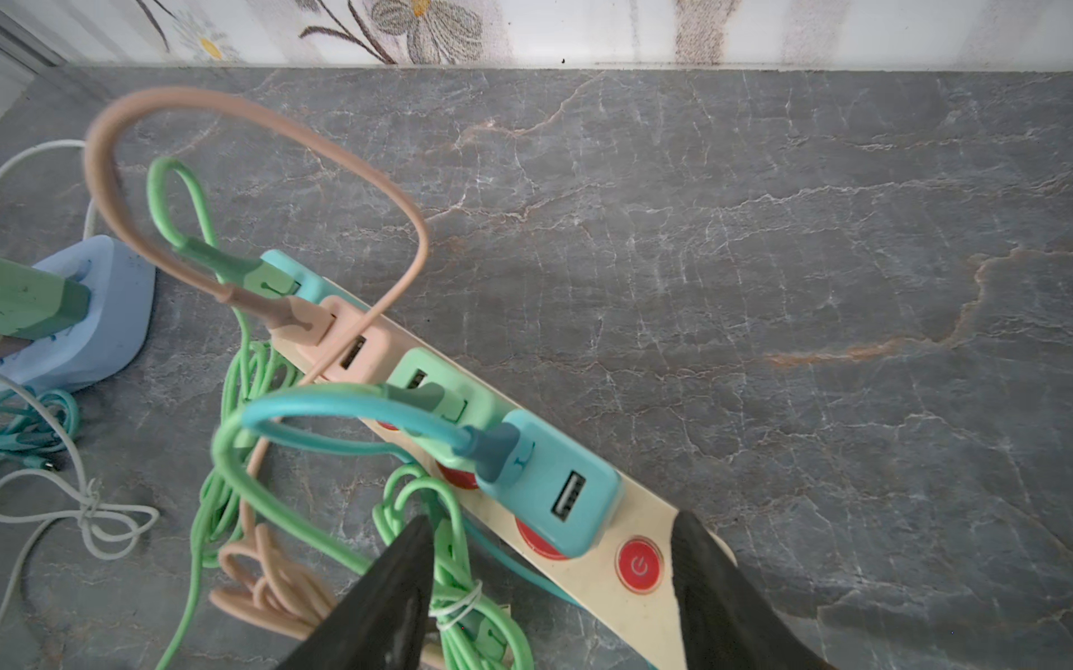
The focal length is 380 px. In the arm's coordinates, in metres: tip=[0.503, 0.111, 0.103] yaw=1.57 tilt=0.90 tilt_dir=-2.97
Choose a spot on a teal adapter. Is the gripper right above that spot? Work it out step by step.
Teal adapter: pixel (558, 481)
Spot straight below the gripper: (553, 537)
Gap right in the image: about 0.002 m
Gap up in the image: about 0.014 m
Image right, in the arm's axes = (cos(yaw), sin(yaw)) = (cos(1.57), sin(1.57)) = (0.001, 1.000)
Image up, in the arm's axes = (-sin(yaw), cos(yaw)) = (-1.000, 0.001)
Move = gap right * image right + gap up * image up = 0.002 * (0.001, 1.000) + 0.014 * (-1.000, 0.001) = (-0.014, 0.002) m
Goal = tip + move = (0.503, 0.111) + (-0.014, 0.002) = (0.489, 0.113) m
Distance to move = sqrt((-0.014)^2 + 0.002^2) = 0.014 m
Lined up (within 0.02 m)? 0.014 < 0.02, so yes
